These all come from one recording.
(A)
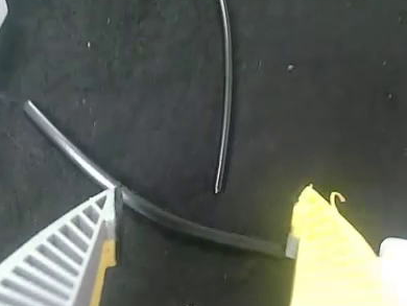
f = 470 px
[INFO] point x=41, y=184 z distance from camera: 15.4 centimetres.
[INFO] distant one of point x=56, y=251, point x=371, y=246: Point x=371, y=246.
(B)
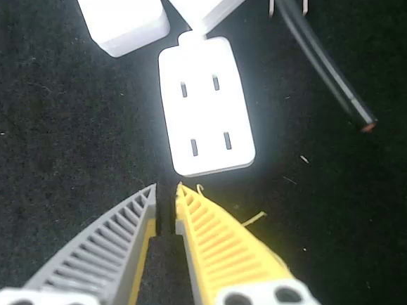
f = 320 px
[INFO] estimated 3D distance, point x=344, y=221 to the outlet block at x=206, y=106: 7.8 centimetres.
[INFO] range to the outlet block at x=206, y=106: 14.0 centimetres.
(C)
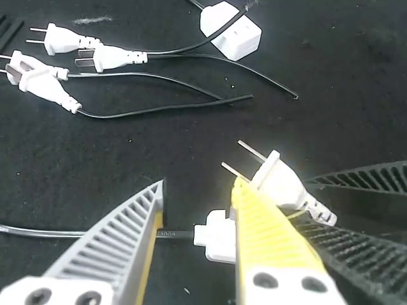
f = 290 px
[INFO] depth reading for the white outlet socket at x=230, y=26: 21.2 centimetres.
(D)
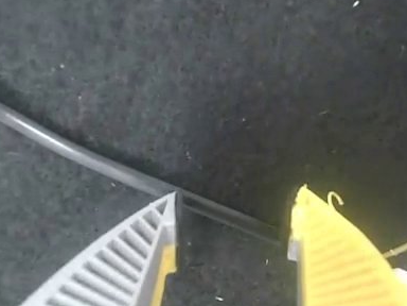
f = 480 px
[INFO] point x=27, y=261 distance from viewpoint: 14.1 centimetres.
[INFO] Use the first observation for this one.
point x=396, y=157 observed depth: 18.1 centimetres.
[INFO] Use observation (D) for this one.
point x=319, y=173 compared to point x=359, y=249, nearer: Point x=359, y=249.
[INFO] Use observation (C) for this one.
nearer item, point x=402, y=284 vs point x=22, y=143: Point x=402, y=284.
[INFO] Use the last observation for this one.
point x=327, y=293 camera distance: 8.6 centimetres.
